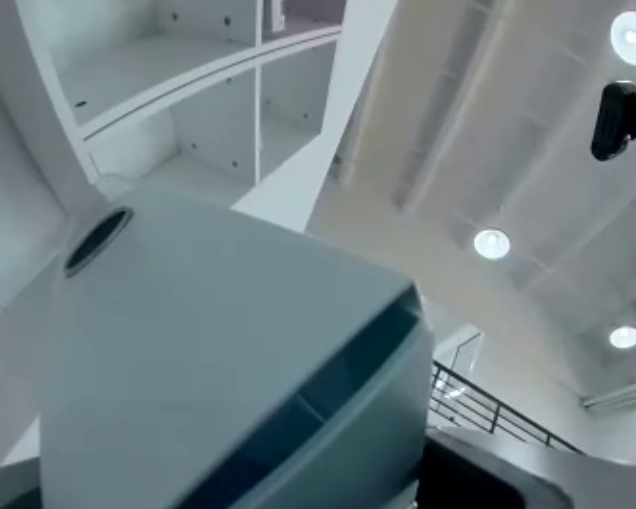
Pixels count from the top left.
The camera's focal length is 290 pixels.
Input: Which is the far one, pixel <394, 39> or pixel <81, 104>?
Output: That's pixel <394, 39>.
Input: Which is the far one, pixel <442, 146> or pixel <254, 48>?
Output: That's pixel <442, 146>.
Input: Which is the far one, pixel <248, 87> or pixel <500, 114>?
Output: That's pixel <500, 114>.
Input: What's the depth to pixel <435, 206>?
Output: About 5.87 m.
